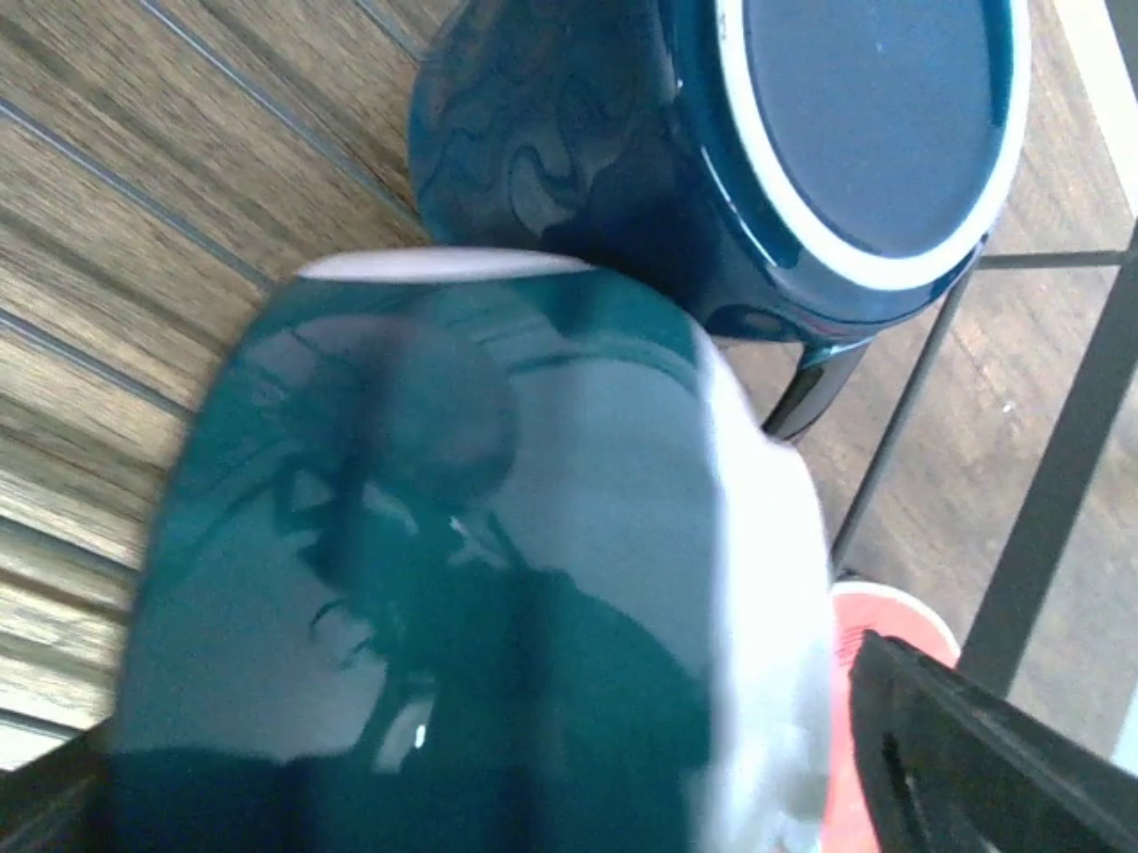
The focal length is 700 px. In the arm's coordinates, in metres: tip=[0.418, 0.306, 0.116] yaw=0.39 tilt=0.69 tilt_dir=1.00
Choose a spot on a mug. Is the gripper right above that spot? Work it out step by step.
Mug: at (724, 132)
Going straight down, the gripper lands at: (576, 676)
Error right in the picture: about 0.007 m
Error up in the picture: about 0.069 m
Picture right, in the arm's axes = (cos(yaw), sin(yaw)) = (cos(0.39), sin(0.39)) = (0.925, 0.380)
Picture up, in the arm's axes = (-sin(yaw), cos(yaw)) = (-0.380, 0.925)
Move = error right * picture right + error up * picture up = 0.007 * (0.925, 0.380) + 0.069 * (-0.380, 0.925) = (-0.020, 0.066) m
New position = tip + move = (0.418, 0.306) + (-0.020, 0.066) = (0.398, 0.372) m
Distance to move = sqrt((-0.020)^2 + 0.066^2) = 0.069 m
Lined up (within 0.02 m)? 0.069 >= 0.02, so no
